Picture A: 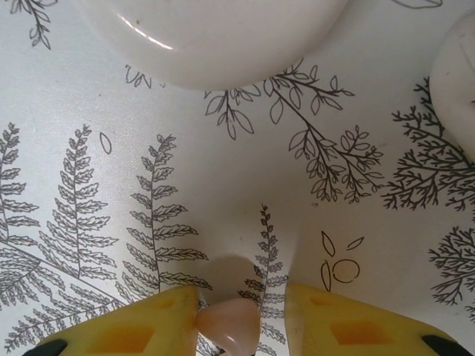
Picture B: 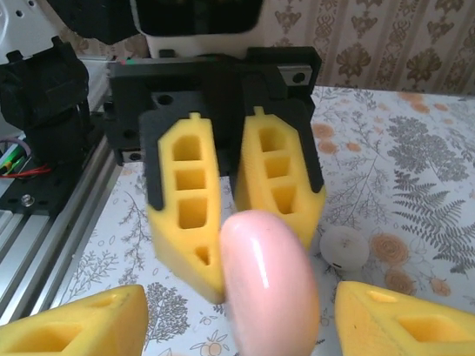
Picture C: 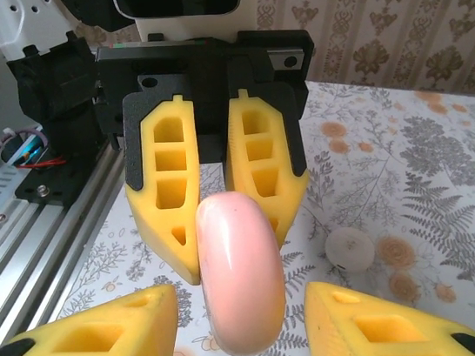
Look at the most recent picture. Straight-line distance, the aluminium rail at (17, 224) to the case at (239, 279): 38.3 cm.
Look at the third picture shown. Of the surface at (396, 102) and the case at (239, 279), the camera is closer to the case at (239, 279).
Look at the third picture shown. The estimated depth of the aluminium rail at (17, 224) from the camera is 37.7 cm.
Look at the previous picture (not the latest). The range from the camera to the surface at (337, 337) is 29.6 cm.
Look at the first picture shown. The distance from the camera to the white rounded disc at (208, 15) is 4.9 cm.
